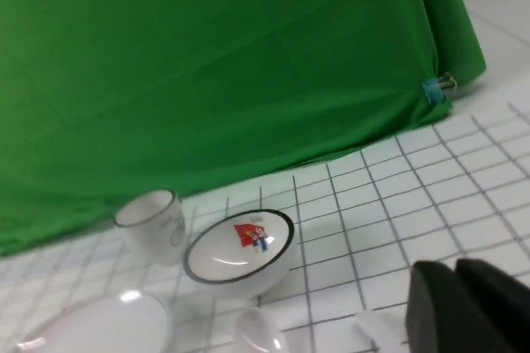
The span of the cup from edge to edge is 69 millimeters.
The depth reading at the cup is 530 millimeters.
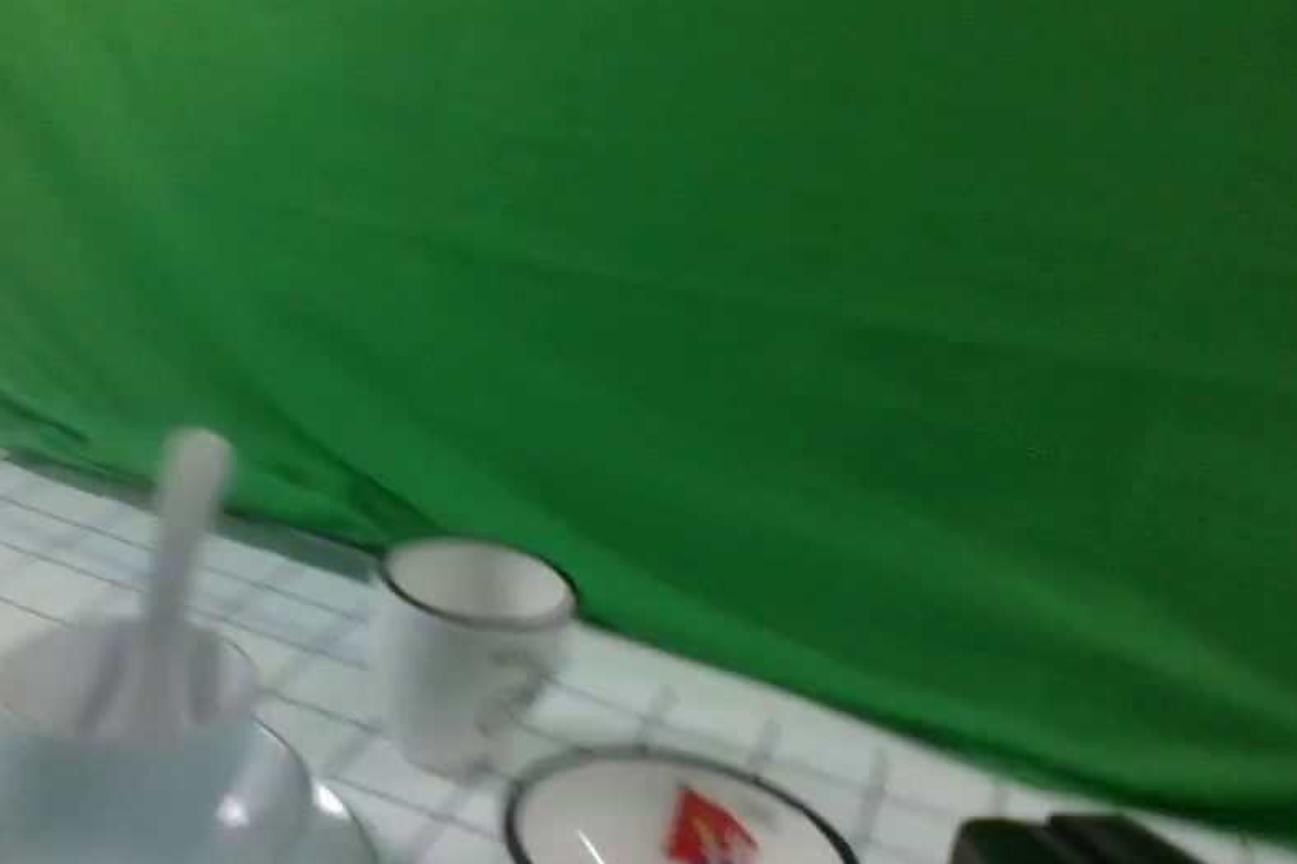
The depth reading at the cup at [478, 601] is 578 millimeters.
